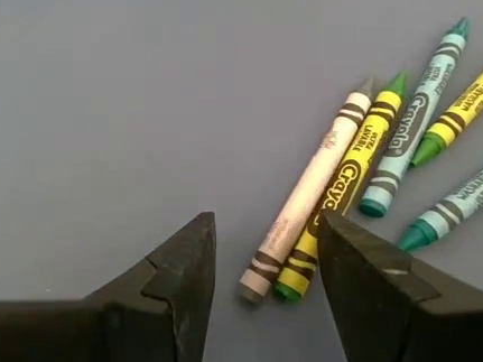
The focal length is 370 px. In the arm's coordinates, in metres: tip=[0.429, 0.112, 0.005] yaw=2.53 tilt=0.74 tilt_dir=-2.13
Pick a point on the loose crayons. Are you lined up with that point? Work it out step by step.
Loose crayons: at (402, 139)
Where the gripper would land if it went straight down: (268, 235)
Error right in the picture ≈ 0.047 m
Error up in the picture ≈ 0.033 m
Picture right, in the arm's axes = (cos(yaw), sin(yaw)) = (cos(2.53), sin(2.53)) = (-0.819, 0.574)
Picture up, in the arm's axes = (-sin(yaw), cos(yaw)) = (-0.574, -0.819)
Move = error right × picture right + error up × picture up = 0.047 × (-0.819, 0.574) + 0.033 × (-0.574, -0.819) = (-0.057, 0.000) m
Goal = tip + move = (0.429, 0.112) + (-0.057, 0.000) = (0.372, 0.112) m
Distance to move = √((-0.057)² + 0.000²) = 0.057 m
Lined up (within 0.02 m)? 0.057 ≥ 0.02, so no
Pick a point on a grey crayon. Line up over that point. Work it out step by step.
Grey crayon: at (307, 200)
Where the gripper would land if it went straight down: (268, 235)
Error right in the picture ≈ 0.013 m
Error up in the picture ≈ 0.011 m
Picture right, in the arm's axes = (cos(yaw), sin(yaw)) = (cos(2.53), sin(2.53)) = (-0.819, 0.574)
Picture up, in the arm's axes = (-sin(yaw), cos(yaw)) = (-0.574, -0.819)
Move = error right × picture right + error up × picture up = 0.013 × (-0.819, 0.574) + 0.011 × (-0.574, -0.819) = (-0.017, -0.002) m
Goal = tip + move = (0.429, 0.112) + (-0.017, -0.002) = (0.412, 0.110) m
Distance to move = √((-0.017)² + (-0.002)²) = 0.017 m
Lined up before the move (within 0.02 m)? 0.017 < 0.02, so yes
